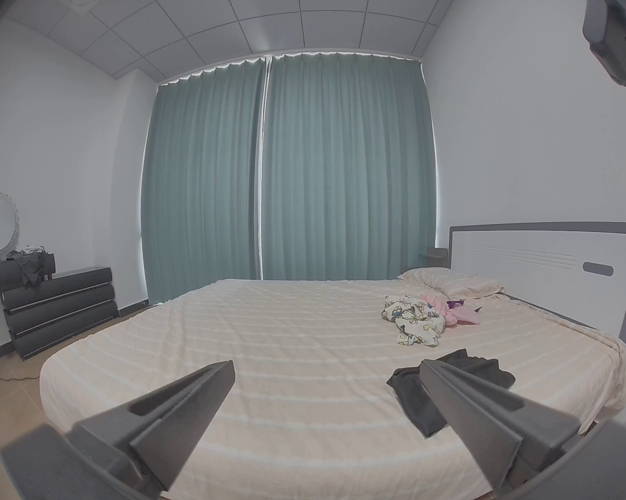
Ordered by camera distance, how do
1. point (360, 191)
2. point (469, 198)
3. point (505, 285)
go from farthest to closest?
point (360, 191) > point (469, 198) > point (505, 285)

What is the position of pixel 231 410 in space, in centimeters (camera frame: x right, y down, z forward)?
(-17.4, 32.5, 33.0)

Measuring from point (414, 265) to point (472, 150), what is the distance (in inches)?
47.92

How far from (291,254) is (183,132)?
1.905m

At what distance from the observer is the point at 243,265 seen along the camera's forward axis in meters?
2.004

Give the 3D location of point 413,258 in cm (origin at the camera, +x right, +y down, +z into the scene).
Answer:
(103.0, 7.7, 195.3)

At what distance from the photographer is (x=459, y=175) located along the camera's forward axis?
55.76 inches

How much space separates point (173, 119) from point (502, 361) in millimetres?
3326

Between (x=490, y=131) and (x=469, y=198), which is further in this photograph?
(x=469, y=198)

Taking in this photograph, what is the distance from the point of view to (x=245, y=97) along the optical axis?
1.901m

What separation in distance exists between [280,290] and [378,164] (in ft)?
4.963

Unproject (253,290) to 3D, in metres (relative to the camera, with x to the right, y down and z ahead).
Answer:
(-0.396, 0.265, 1.311)

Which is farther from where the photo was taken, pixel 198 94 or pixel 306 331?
pixel 198 94

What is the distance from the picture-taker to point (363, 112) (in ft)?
6.058

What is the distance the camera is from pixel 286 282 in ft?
5.221

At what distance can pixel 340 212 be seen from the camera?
1.925 m

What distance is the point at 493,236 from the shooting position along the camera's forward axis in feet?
3.393

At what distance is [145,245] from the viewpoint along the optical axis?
2054 millimetres

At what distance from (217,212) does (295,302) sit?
1440 millimetres

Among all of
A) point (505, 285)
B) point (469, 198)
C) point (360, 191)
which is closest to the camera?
point (505, 285)

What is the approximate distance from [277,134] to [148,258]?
203.6 centimetres

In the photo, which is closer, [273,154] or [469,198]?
[469,198]

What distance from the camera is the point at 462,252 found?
1.368m
